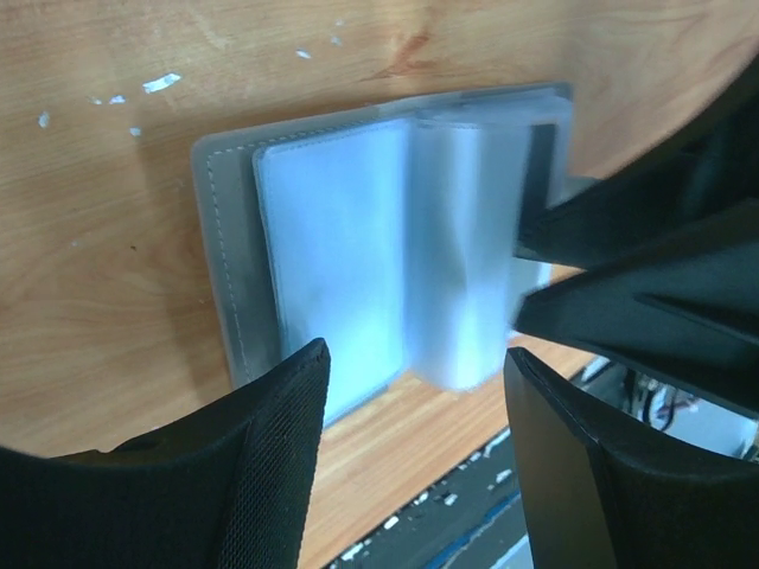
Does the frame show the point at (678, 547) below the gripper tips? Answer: yes
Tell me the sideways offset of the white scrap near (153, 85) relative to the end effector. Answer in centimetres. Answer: left: 6.4
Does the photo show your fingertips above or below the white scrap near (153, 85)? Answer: below
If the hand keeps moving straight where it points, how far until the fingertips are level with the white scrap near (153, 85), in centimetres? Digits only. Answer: 3.3
